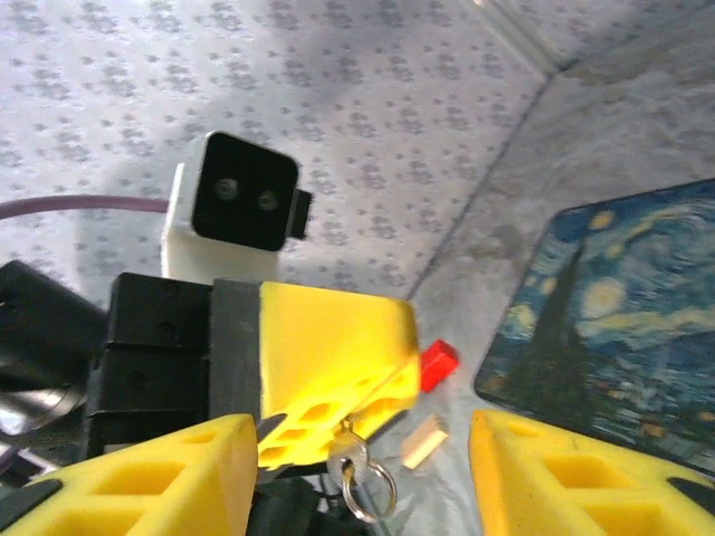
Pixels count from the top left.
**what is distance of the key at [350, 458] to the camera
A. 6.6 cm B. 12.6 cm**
B.

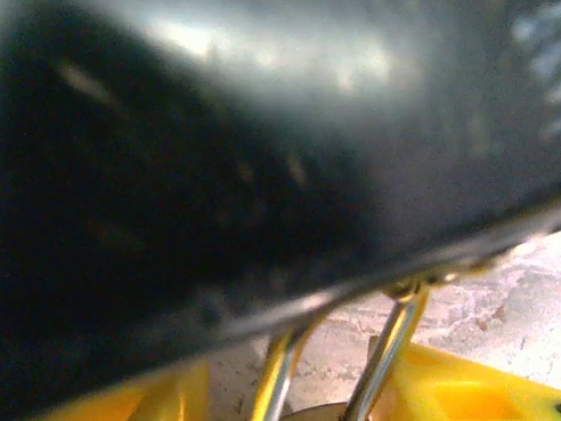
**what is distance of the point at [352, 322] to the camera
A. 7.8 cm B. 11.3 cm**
B.

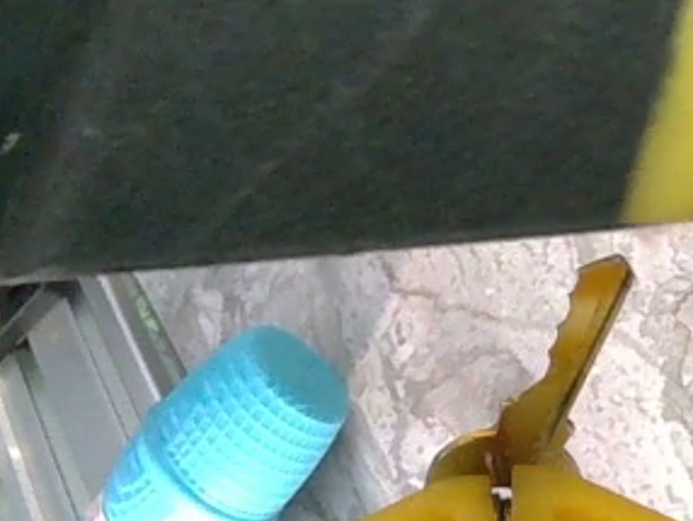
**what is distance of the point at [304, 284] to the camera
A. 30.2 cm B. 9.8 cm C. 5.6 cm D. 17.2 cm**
A.

